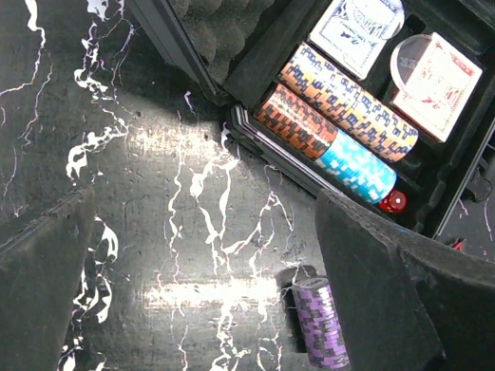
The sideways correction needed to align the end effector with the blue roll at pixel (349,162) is 0.12 meters to the right.
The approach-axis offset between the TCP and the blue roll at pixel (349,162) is 0.13 meters.
